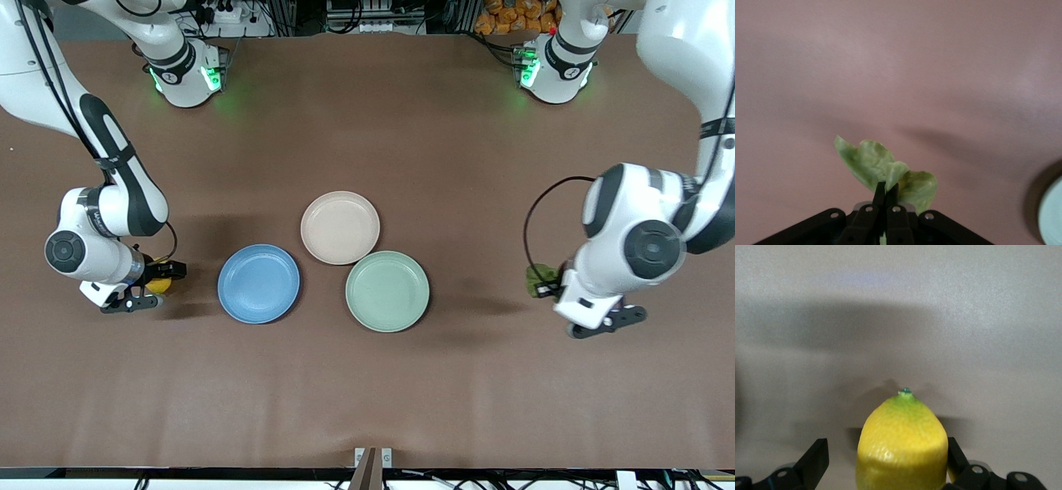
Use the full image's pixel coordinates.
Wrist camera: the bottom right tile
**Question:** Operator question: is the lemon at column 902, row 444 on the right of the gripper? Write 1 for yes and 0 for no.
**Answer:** 1

